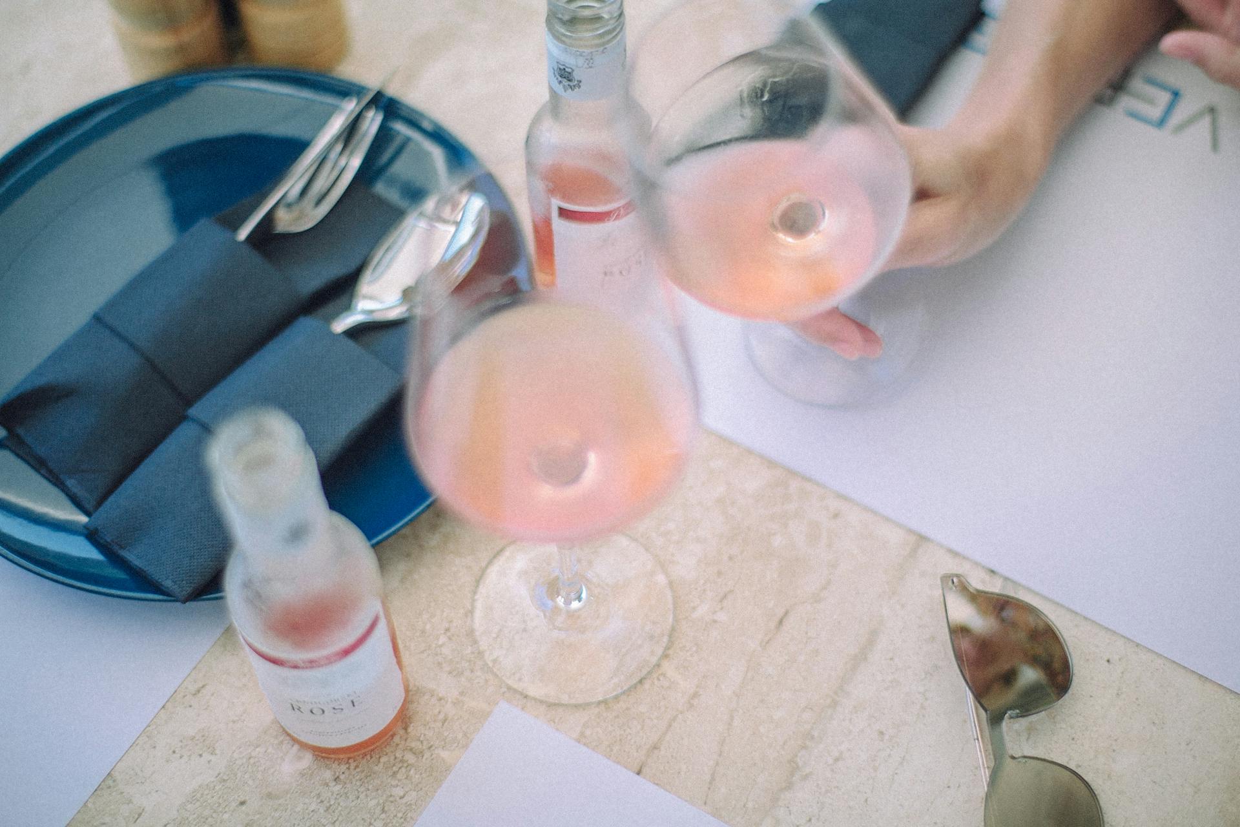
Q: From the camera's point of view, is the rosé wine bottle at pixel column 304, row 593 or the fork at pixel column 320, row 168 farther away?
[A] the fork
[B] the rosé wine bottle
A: A
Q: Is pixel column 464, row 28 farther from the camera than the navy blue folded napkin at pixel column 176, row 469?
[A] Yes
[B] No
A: A
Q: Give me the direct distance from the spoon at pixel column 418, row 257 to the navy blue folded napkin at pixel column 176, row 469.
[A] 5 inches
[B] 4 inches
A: A
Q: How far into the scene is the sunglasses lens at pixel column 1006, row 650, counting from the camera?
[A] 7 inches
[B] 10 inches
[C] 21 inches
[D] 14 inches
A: C
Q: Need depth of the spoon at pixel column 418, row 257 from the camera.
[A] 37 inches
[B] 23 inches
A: B
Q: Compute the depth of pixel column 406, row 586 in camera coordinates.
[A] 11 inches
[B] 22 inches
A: B
